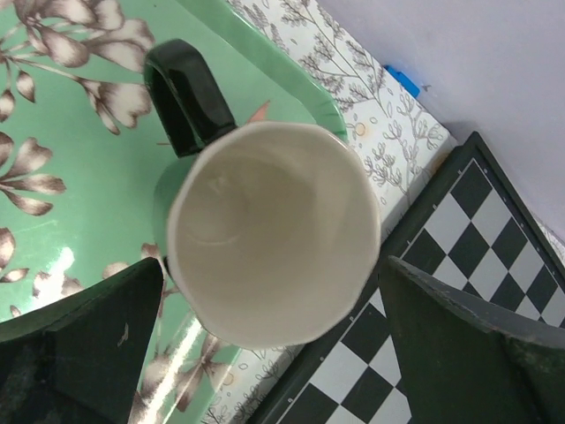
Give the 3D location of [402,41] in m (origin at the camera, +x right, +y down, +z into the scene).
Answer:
(0.083, -0.118, 0.267)

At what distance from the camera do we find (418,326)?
0.363 feet

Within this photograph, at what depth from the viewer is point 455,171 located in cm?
30.2

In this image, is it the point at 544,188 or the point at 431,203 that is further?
the point at 544,188

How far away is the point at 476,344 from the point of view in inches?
3.12

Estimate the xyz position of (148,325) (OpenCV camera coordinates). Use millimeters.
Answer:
(-47, 40, 132)

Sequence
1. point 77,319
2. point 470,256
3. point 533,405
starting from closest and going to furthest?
point 533,405 → point 77,319 → point 470,256

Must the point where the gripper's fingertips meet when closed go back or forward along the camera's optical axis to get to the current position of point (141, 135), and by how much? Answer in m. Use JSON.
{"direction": "forward", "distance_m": 0.068}

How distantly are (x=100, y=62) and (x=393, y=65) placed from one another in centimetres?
20.6

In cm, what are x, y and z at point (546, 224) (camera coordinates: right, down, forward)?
(27.0, 1.3, 39.6)

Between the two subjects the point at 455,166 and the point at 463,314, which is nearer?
the point at 463,314

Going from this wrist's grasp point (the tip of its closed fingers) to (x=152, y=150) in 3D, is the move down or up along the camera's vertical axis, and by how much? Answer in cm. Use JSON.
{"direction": "up", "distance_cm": 5.6}

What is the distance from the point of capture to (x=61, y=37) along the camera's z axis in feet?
0.639

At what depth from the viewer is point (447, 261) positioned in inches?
12.16

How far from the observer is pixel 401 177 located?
305mm

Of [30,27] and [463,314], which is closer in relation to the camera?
[463,314]

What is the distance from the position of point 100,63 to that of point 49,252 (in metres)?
0.107

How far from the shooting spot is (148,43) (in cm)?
21.3

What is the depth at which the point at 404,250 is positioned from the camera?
28.9 centimetres

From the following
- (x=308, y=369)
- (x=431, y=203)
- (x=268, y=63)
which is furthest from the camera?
(x=431, y=203)

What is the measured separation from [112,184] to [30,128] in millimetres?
49

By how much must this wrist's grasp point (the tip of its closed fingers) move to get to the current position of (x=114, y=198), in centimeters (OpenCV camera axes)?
(-9.1, -2.8, 6.6)

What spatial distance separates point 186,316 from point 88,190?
97 millimetres

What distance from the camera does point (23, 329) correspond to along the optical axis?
76 mm

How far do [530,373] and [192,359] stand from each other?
220 millimetres

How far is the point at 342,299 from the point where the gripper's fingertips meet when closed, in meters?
0.035

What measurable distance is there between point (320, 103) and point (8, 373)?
228mm
